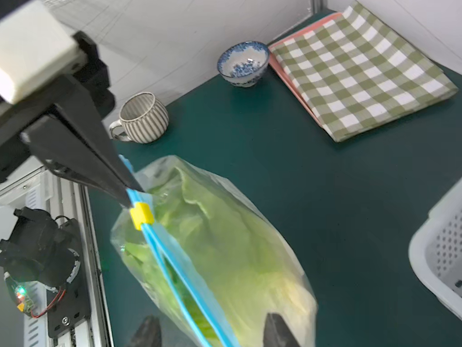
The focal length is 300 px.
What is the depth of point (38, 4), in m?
0.12
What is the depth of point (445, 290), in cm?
29.1
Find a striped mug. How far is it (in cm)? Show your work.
Position in the image: (143, 116)
Edges: (125, 141), (159, 100)
Size in pixels = √((159 − 125)² + (141 − 100)²) = 53 px
Real size ≈ 12.0 cm
Depth = focal length × real size / size in pixels = 300 × 12.0 / 53 = 67.9 cm
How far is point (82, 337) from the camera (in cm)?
47.3
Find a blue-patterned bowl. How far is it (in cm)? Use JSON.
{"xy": [242, 62], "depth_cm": 72.2}
